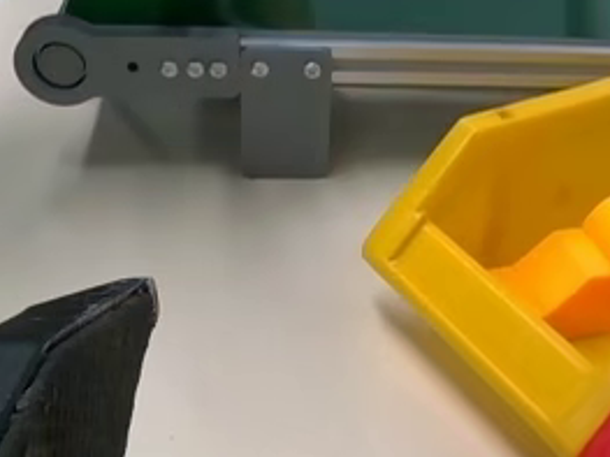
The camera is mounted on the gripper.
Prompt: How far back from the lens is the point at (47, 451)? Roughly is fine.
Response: 7 centimeters

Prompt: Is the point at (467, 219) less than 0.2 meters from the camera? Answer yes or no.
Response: no

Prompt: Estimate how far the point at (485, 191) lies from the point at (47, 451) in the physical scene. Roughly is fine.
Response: 28 centimeters

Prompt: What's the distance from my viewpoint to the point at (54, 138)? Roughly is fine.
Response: 45 centimeters

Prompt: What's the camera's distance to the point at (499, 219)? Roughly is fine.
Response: 35 centimeters

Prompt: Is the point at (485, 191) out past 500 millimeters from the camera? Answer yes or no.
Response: no

